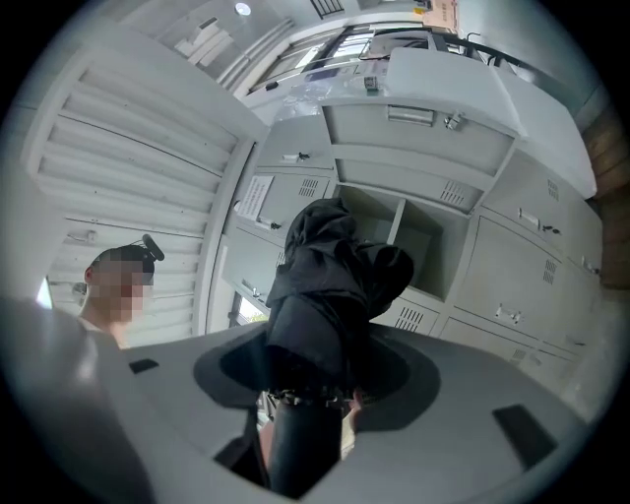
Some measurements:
Operator: What's the camera depth reading for the umbrella at (331, 286)? Reply in plain English.
Robot: Roughly 86mm.
Operator: What is the distance between the camera and the spot at pixel (237, 127)? Reply in plain English.
Robot: The camera is 1171mm from the spot at pixel (237, 127).
Operator: Which has the lower depth value, the spot at pixel (244, 170) or the spot at pixel (283, 226)? Reply in plain English.
Robot: I'd say the spot at pixel (283, 226).
